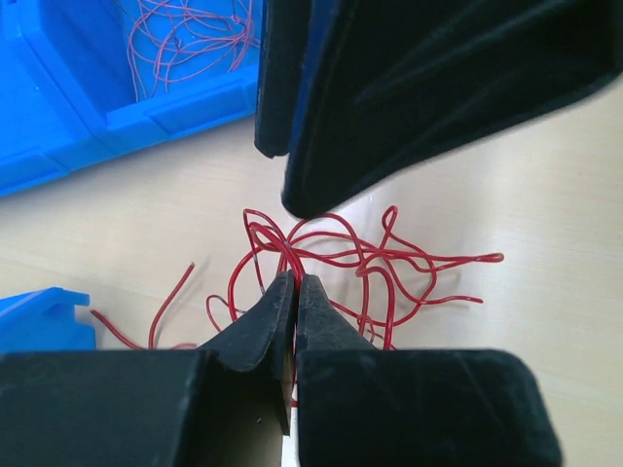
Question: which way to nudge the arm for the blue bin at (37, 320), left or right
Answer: Left.

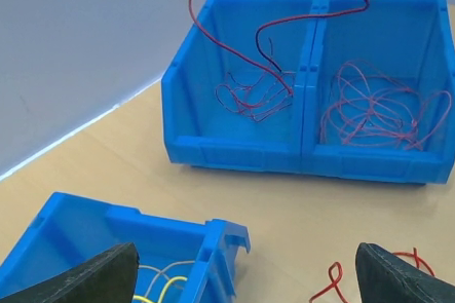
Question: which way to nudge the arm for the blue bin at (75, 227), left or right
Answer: Left.

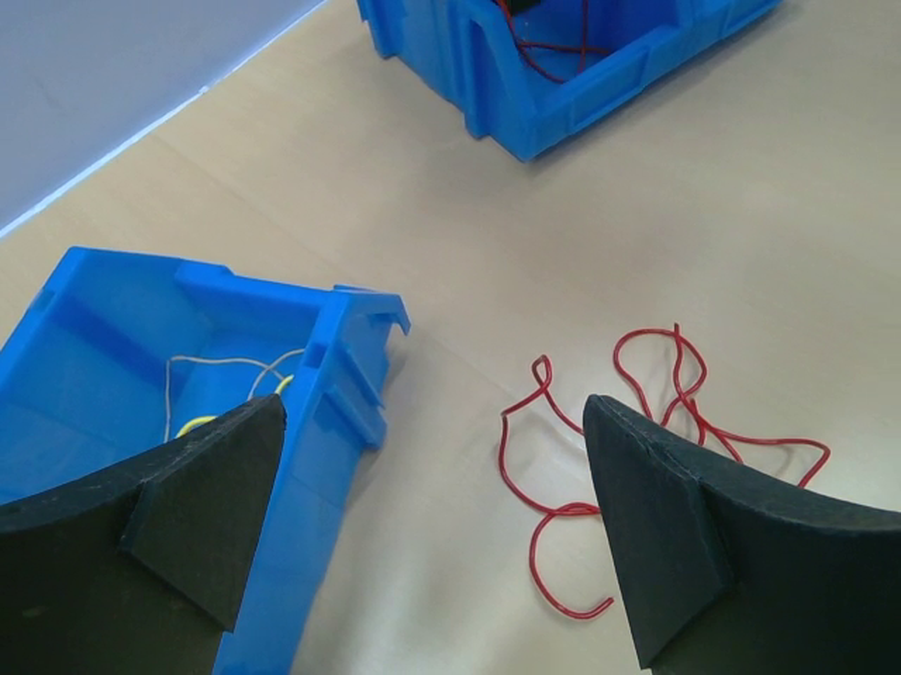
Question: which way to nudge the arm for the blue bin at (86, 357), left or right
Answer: Left.

